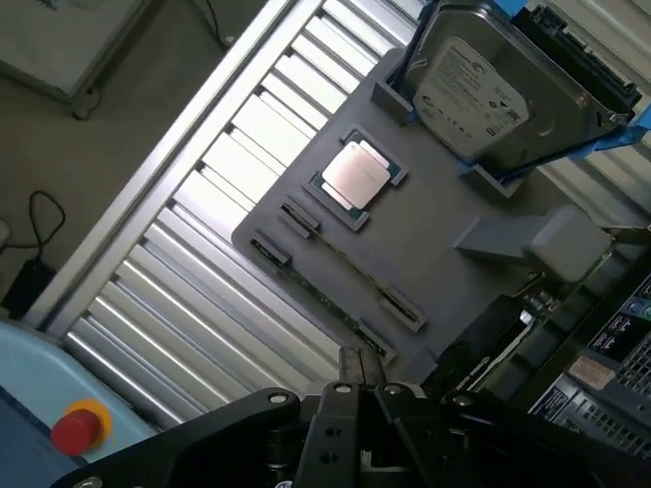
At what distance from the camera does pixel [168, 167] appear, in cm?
34.0cm.
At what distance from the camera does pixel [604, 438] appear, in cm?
26.5cm.
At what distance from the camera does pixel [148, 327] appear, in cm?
34.1cm.
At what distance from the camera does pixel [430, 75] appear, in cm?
24.6cm.
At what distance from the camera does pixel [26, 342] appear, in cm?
30.1cm.
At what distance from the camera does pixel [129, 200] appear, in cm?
33.3cm.
